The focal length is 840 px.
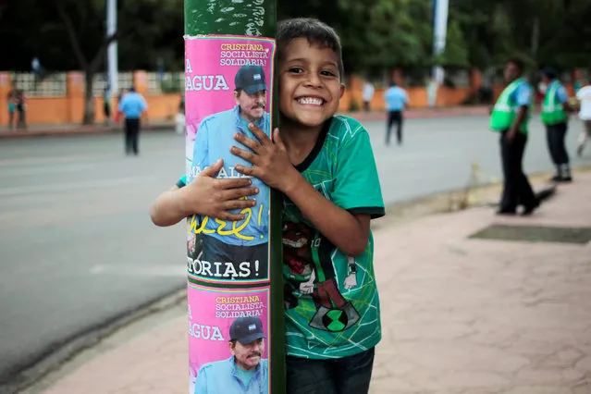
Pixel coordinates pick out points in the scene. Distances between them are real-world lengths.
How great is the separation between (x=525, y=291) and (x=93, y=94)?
99.4 feet

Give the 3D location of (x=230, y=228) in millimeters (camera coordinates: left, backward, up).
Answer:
(159, -2057, -78)

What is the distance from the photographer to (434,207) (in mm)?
11039

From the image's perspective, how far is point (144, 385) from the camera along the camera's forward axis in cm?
447

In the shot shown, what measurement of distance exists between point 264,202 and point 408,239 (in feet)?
21.3

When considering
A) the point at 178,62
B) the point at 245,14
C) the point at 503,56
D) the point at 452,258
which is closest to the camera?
the point at 245,14

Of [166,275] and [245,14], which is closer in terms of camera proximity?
[245,14]

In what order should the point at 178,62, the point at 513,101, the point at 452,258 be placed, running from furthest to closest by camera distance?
the point at 178,62 > the point at 513,101 > the point at 452,258

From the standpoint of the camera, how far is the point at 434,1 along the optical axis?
47.0m

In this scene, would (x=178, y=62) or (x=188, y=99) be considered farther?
(x=178, y=62)

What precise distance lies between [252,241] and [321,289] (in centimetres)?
32

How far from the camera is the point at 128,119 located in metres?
18.8

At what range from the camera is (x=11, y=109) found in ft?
95.1

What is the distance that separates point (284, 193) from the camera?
2154 mm

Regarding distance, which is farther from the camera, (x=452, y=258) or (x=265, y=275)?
(x=452, y=258)

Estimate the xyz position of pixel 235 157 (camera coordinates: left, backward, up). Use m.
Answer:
(0.15, -2.02, 0.10)

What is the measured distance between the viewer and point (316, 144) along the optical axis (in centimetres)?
227

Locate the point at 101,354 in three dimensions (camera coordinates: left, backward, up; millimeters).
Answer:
(1185, -5109, -962)

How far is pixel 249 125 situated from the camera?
2.01 metres

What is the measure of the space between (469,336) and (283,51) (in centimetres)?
332

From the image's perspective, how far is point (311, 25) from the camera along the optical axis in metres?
2.23

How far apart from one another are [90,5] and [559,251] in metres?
26.3

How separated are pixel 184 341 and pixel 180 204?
3.29 m
